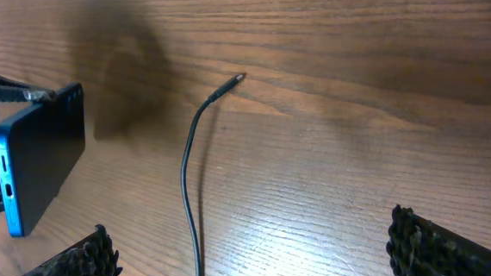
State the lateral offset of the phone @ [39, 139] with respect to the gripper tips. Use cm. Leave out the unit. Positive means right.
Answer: -13.6
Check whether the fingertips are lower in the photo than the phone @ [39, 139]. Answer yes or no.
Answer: Yes
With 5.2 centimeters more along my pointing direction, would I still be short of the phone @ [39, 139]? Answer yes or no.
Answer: Yes
